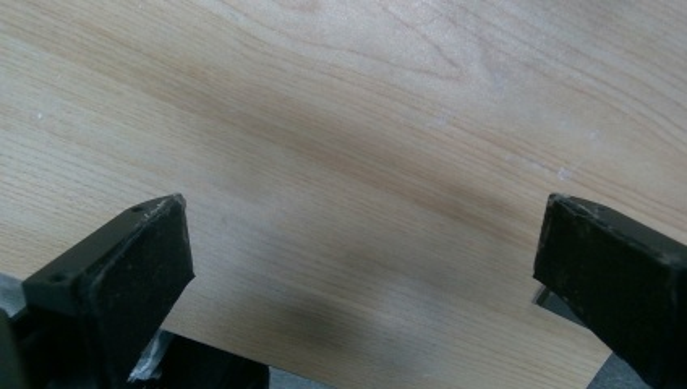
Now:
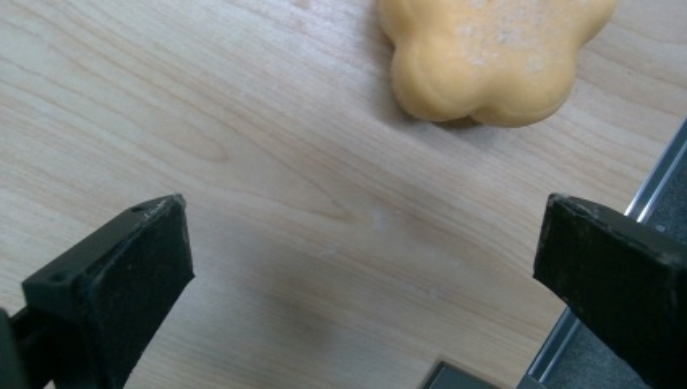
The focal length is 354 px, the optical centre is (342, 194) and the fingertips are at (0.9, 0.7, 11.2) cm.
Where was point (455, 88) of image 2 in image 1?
out of view
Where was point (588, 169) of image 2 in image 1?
out of view
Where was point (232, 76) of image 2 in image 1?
out of view
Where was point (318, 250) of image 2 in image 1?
[425, 120]
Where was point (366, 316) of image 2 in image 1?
[480, 204]
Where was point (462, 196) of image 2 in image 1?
[605, 43]
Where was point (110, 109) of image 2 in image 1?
out of view
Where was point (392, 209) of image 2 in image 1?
[516, 64]
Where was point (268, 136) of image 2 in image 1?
out of view
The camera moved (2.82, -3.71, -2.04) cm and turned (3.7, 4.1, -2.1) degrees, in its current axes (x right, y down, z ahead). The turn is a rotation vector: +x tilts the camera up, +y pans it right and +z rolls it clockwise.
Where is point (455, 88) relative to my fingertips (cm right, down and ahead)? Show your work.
Match in image 1: out of view, so can't triangulate
Depth ≈ 9.4 cm
Right of the camera = (x - centre x) * depth / focal length = (455 - 342) * 9.4 / 354 = 3.0 cm
Down from the camera = (y - centre y) * depth / focal length = (88 - 194) * 9.4 / 354 = -2.8 cm
Offset = (right, down, depth) - fingertips = (3.0, -2.8, 9.4) - (0.9, 0.7, 11.2) = (2.1, -3.5, -1.8) cm
Between the fingers? no
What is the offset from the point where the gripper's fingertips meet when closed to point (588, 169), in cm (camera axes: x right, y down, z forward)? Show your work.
Match in image 1: out of view, so can't triangulate
Depth ≈ 13.7 cm
Right of the camera = (x - centre x) * depth / focal length = (588 - 342) * 13.7 / 354 = 9.5 cm
Down from the camera = (y - centre y) * depth / focal length = (169 - 194) * 13.7 / 354 = -1.0 cm
Offset = (right, down, depth) - fingertips = (9.5, -1.0, 13.7) - (0.9, 0.7, 11.2) = (8.6, -1.7, 2.5) cm
Between the fingers? no
